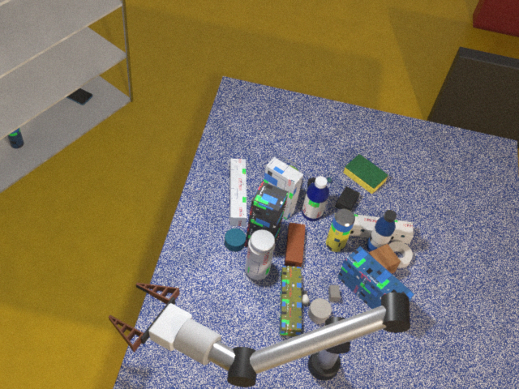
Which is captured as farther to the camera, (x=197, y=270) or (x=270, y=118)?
(x=270, y=118)

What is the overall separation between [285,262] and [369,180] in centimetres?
37.0

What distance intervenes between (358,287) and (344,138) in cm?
52.7

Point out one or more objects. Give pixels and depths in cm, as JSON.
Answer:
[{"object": "cylinder", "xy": [234, 240], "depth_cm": 169.3}, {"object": "box", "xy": [267, 211], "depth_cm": 155.5}]

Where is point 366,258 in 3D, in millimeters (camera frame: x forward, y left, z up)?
(1619, -267, -160)

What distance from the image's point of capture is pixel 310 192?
5.603 feet

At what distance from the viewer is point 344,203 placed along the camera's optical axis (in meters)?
1.800

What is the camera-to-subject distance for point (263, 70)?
3077mm

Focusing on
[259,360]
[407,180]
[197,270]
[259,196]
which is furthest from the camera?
[407,180]

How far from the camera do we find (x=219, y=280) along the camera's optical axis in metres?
1.651

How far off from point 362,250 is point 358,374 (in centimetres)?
30.1

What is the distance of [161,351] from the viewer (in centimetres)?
152.7

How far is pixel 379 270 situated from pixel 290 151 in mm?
497

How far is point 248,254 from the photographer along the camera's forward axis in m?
1.593

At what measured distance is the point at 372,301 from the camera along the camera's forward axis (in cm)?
162.1

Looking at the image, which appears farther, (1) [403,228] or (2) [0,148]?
(2) [0,148]

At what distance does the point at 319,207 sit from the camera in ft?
5.699

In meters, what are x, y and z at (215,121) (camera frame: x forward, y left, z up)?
(1.968, 0.134, 0.219)
